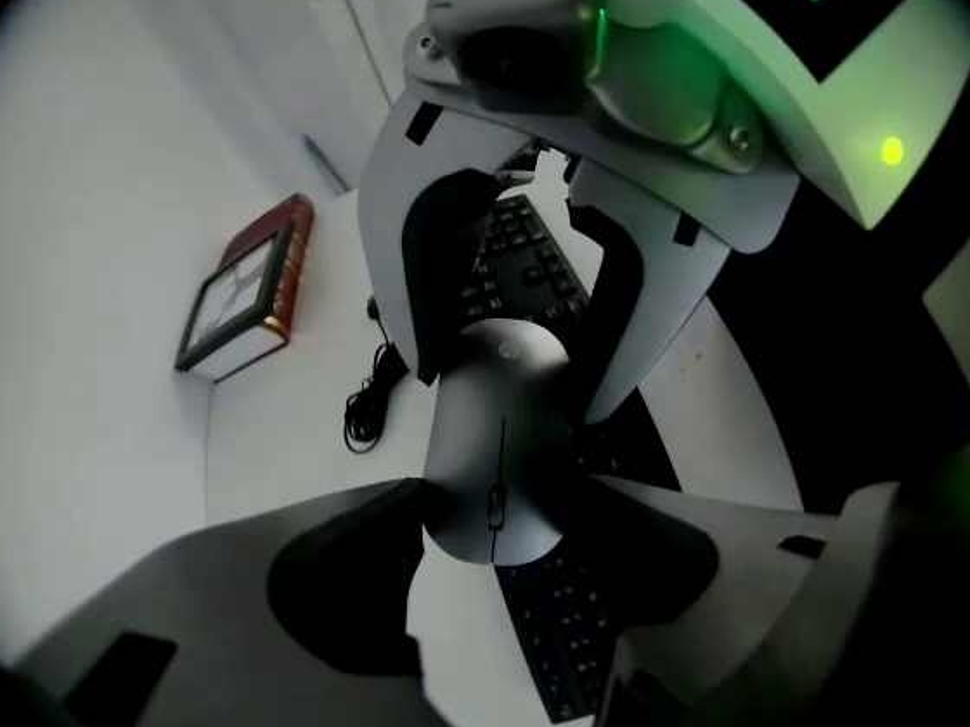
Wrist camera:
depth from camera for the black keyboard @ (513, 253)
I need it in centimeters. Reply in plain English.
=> The black keyboard @ (513, 253) has a depth from the camera of 23.2 cm.
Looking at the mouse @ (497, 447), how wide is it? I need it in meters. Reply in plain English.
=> To fit around the mouse @ (497, 447), the fingers should spread 0.045 m.
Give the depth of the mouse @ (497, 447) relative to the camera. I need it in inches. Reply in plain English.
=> The depth of the mouse @ (497, 447) is 2.9 in.
